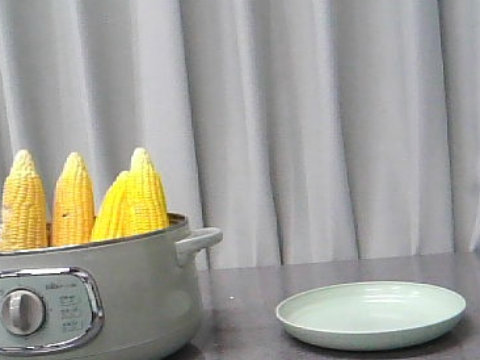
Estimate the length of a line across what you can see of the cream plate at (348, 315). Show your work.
Physical size ≈ 19.0 cm
Opposite edges: (277, 315), (460, 315)
Size in pixels = 460 − 277 = 183 px
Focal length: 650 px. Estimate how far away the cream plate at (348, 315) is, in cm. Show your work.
Depth = focal length × physical size ÷ size in pixels = 650 × 19.0 ÷ 183 = 67.5 cm
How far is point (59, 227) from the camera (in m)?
0.719
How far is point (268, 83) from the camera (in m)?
1.032
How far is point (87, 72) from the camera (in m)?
1.027
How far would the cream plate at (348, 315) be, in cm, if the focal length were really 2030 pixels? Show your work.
Depth = focal length × physical size ÷ size in pixels = 2030 × 19.0 ÷ 183 = 210.8 cm
